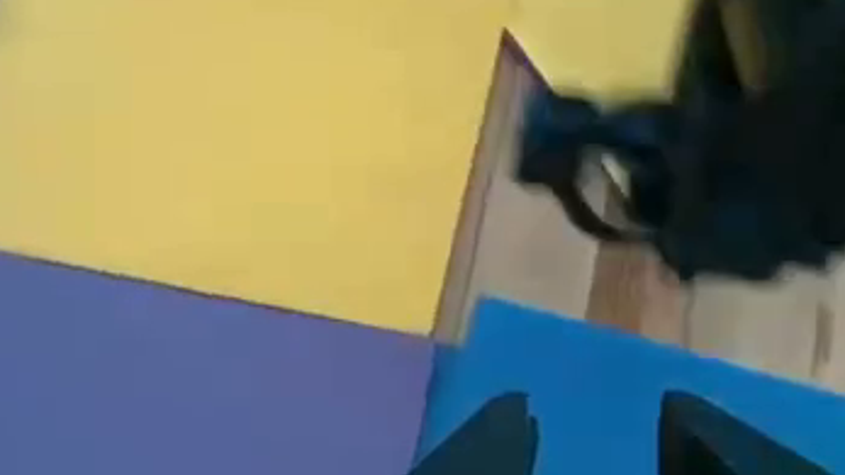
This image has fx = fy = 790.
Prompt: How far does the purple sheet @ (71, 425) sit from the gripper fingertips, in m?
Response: approximately 0.408 m

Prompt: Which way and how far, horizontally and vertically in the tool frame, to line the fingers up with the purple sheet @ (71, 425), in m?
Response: left 0.258 m, then down 0.153 m

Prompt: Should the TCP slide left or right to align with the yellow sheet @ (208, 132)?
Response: left

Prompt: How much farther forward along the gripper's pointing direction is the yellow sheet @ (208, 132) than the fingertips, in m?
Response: approximately 0.377 m

